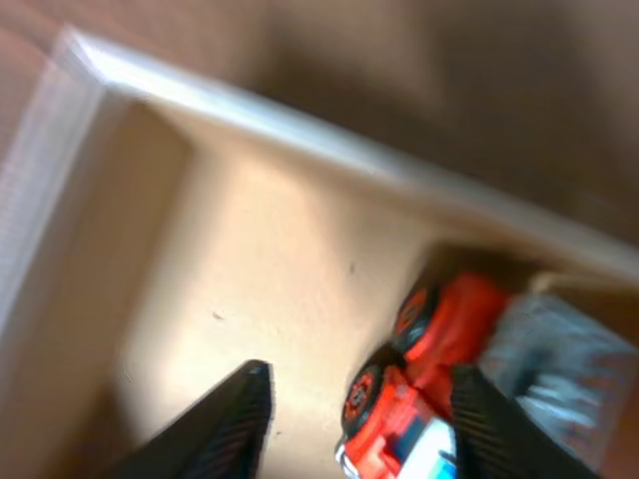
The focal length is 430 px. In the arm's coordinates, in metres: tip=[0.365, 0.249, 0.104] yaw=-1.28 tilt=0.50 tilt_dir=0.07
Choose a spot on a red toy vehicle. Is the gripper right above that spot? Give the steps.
Red toy vehicle: pixel (398, 394)
Going straight down, the gripper lands at: (330, 324)
Error right in the image ~ 0.024 m
Error up in the image ~ -0.021 m
Image right, in the arm's axes = (cos(yaw), sin(yaw)) = (cos(-1.28), sin(-1.28)) = (0.287, -0.958)
Image up, in the arm's axes = (-sin(yaw), cos(yaw)) = (0.958, 0.287)
Move = error right * image right + error up * image up = 0.024 * (0.287, -0.958) + (-0.021) * (0.958, 0.287) = (-0.013, -0.029) m
Goal = tip + move = (0.365, 0.249) + (-0.013, -0.029) = (0.352, 0.220) m
Length of the move = sqrt((-0.013)**2 + (-0.029)**2) = 0.032 m
Lined up (within 0.02 m)? 0.032 >= 0.02, so no
